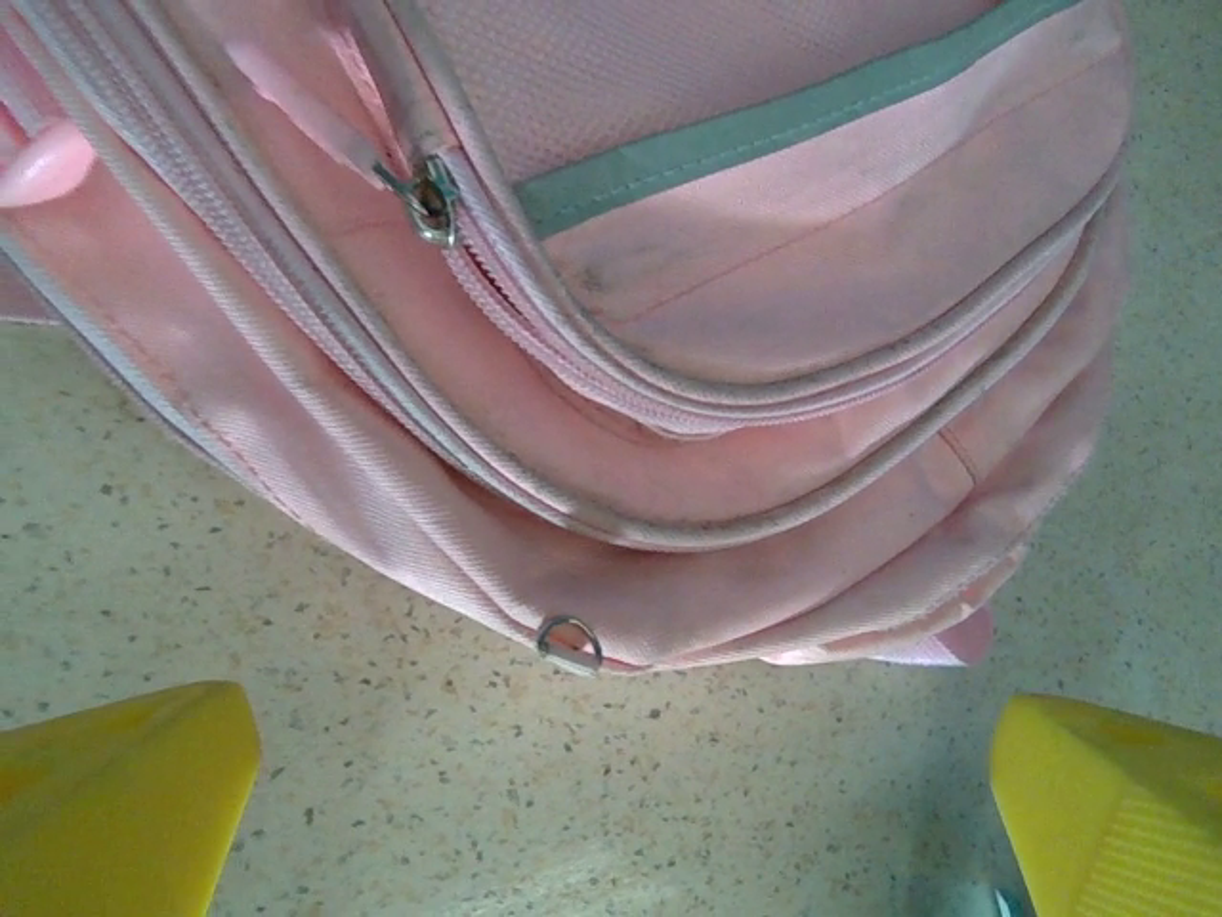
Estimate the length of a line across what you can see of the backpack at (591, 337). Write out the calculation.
Actual size ≈ 28.1 cm
Endpoints: (77, 337), (1110, 337)
Size in the image = 1110 − 77 = 1033 px
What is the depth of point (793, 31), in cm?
15.8
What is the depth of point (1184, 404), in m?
0.397
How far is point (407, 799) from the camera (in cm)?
20.3
